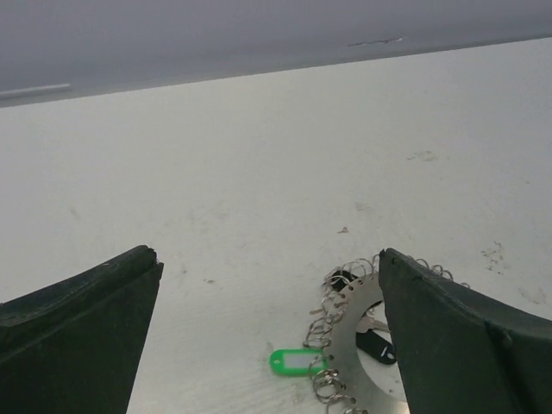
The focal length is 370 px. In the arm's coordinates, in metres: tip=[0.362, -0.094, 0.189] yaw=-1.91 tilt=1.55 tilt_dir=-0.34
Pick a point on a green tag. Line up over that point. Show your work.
Green tag: pixel (290, 361)
Where the gripper would land: (257, 376)
Error right in the image ≈ 0.026 m
Error up in the image ≈ 0.011 m
Image right, in the arm's axes = (cos(yaw), sin(yaw)) = (cos(-1.91), sin(-1.91)) = (-0.333, -0.943)
Image up, in the arm's axes = (-sin(yaw), cos(yaw)) = (0.943, -0.333)
Move = error right × image right + error up × image up = 0.026 × (-0.333, -0.943) + 0.011 × (0.943, -0.333) = (0.002, -0.028) m
Goal = tip + move = (0.362, -0.094) + (0.002, -0.028) = (0.364, -0.122) m
Length of the move = √(0.002² + (-0.028)²) = 0.028 m
Already lined up (within 0.02 m)? 0.028 ≥ 0.02, so no
